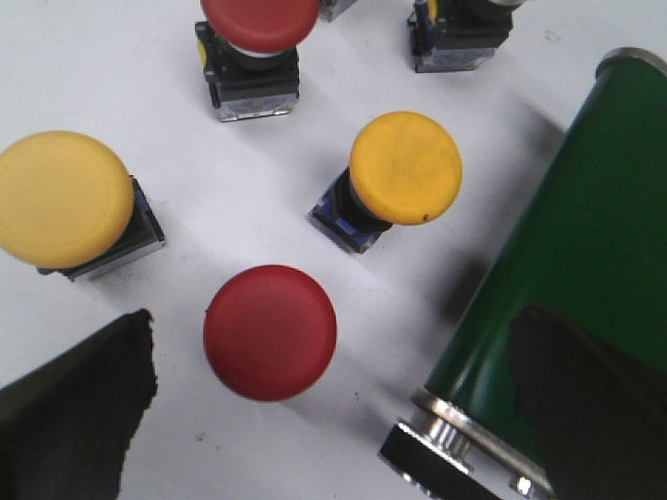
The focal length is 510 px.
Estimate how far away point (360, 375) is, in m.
0.23
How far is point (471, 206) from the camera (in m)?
0.25
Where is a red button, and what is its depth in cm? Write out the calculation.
Position in the image: (270, 331)
Endpoints: (270, 265), (270, 401)
Apparent span = 401 - 265 = 136 px
Real span: about 3.9 cm
Depth = focal length * real span / apparent span = 510 * 3.9 / 136 = 14.6 cm
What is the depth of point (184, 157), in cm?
22.4
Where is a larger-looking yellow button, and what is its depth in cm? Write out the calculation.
Position in the image: (66, 197)
Endpoints: (67, 131), (67, 268)
Apparent span = 268 - 131 = 137 px
Real span: about 3.8 cm
Depth = focal length * real span / apparent span = 510 * 3.8 / 137 = 14.1 cm
